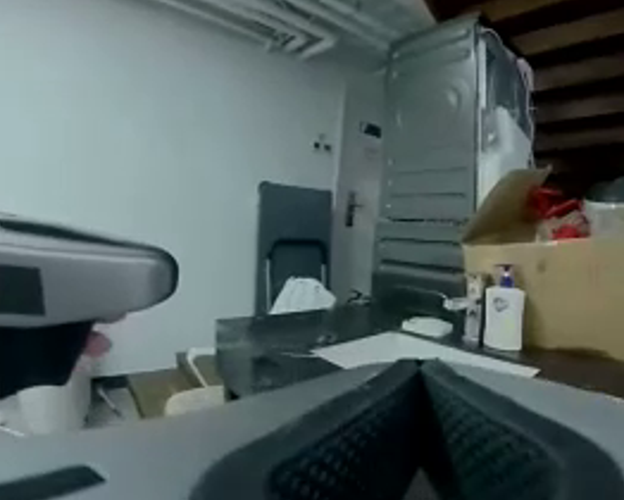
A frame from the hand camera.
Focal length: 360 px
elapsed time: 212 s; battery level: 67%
hey which is further back, the spot at 387,220 or the spot at 529,258 The spot at 387,220, it's more distant.
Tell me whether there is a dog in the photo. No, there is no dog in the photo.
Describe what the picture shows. A gripper faces a dark table holding a white pump bottle, a flat white sheet and an open cardboard box, with a folded chair-like item, a door and a tall grey metal unit behind it in a white-walled room.
At what distance from the camera does the box at pixel 615,286 appear? No need to be exact. It's about 0.6 m away.
Where along the depth axis is the spot at 322,265, counting from the camera? No need to be exact. About 2.9 m.
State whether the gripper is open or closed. The gripper looks closed, with its jaws meeting at the tips.
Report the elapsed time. 212 s
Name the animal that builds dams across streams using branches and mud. The beaver
